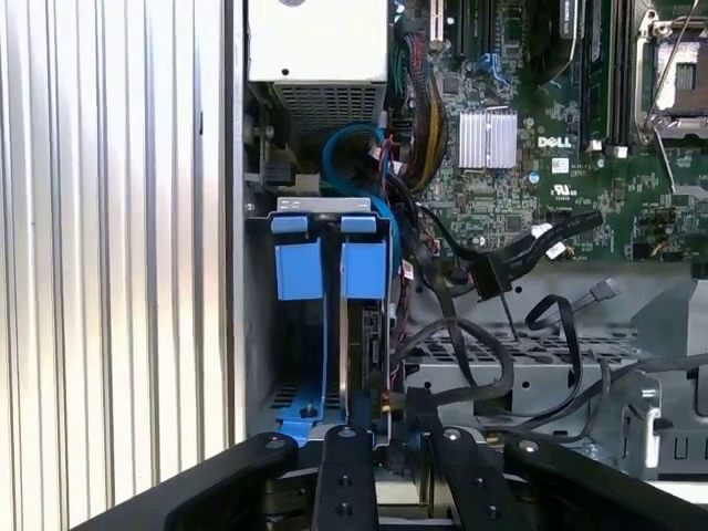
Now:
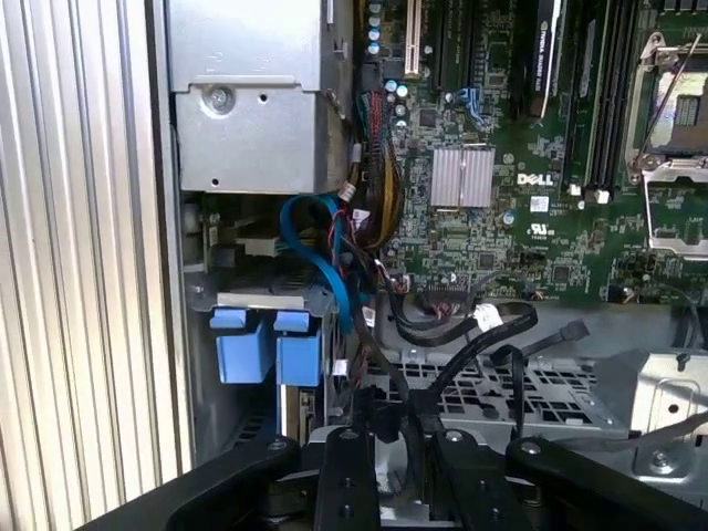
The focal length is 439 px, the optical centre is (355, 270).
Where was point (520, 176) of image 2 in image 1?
[540, 139]
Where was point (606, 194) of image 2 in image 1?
[625, 149]
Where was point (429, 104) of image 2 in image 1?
[452, 73]
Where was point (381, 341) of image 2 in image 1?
[409, 315]
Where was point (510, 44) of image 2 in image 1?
[523, 19]
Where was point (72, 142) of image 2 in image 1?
[87, 120]
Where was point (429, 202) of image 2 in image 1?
[456, 165]
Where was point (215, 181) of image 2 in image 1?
[285, 72]
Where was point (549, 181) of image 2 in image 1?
[567, 144]
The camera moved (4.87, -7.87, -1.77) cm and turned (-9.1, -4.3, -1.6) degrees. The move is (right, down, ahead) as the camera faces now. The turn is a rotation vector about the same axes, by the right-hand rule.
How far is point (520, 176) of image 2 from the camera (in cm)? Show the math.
Same point in image 1: (540, 139)
Lens distortion: small
With the camera's turn undone = (540, 139) rotated by (9.1, 4.3, 1.6) degrees = (599, 58)
Shift in y = 58 - 176 = -118 px
Pixels from centre = 58 - 270 = -212 px
Depth = (focal length * move down - pixels from centre * move ahead) / shift = (439 * (-7.87) - (-212) * (-1.77)) / (-118) = (-3454.93 - 375.24) / (-118) = -3830.17 / (-118) = 32.5 cm
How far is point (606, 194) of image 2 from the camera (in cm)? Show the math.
Same point in image 1: (625, 149)
Lens distortion: small
With the camera's turn undone = (625, 149) rotated by (9.1, 4.3, 1.6) degrees = (696, 70)
Shift in y = 70 - 194 = -124 px
Pixels from centre = 70 - 270 = -200 px
Depth = (focal length * move down - pixels from centre * move ahead) / shift = (439 * (-7.87) - (-200) * (-1.77)) / (-124) = (-3454.93 - 354) / (-124) = -3808.93 / (-124) = 30.7 cm
